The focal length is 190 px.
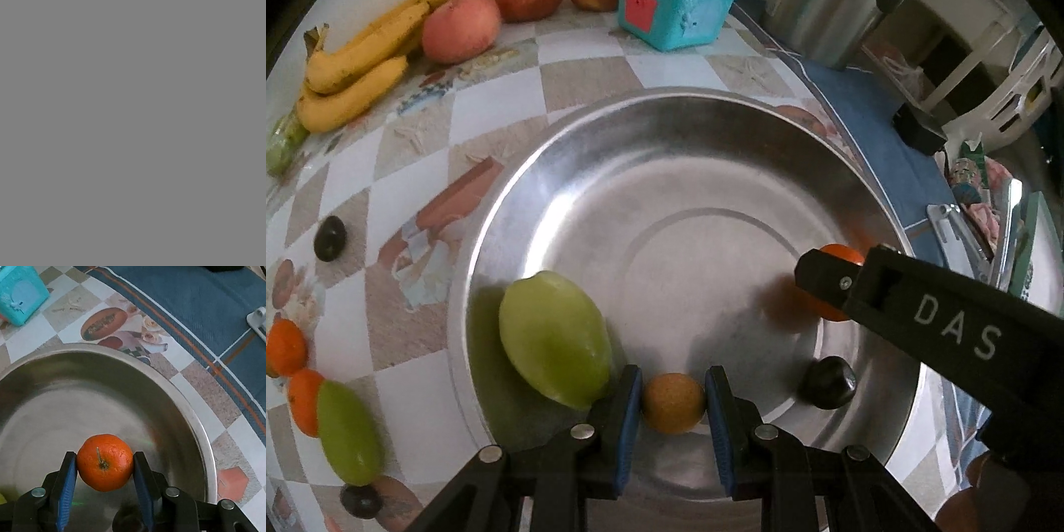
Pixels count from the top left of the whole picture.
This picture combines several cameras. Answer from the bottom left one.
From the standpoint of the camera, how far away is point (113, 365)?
0.137 metres

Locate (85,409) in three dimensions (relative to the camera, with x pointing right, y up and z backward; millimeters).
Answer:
(-39, -9, -154)

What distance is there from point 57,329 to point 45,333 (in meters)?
0.017

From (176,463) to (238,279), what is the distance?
25.0cm

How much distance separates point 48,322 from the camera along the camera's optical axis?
0.671 feet

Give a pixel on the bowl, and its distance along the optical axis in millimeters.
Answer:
[42,397], 161 millimeters

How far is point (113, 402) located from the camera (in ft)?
0.497

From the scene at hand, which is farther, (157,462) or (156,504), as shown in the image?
(157,462)

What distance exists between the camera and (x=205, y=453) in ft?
0.345

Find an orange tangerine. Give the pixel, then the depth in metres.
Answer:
(105,465), 0.102 metres

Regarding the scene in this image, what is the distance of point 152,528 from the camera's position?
0.064 meters

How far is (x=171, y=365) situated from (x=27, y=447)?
0.496ft

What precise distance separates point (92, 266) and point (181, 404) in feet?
0.836

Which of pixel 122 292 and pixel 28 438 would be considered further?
pixel 122 292

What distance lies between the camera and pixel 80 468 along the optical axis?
0.106m

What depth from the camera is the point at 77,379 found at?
15.5cm

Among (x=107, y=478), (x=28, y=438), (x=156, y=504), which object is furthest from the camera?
(x=28, y=438)

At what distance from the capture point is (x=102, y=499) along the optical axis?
133 millimetres

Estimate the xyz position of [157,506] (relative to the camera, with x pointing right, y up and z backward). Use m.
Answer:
(0.012, -0.045, -0.071)
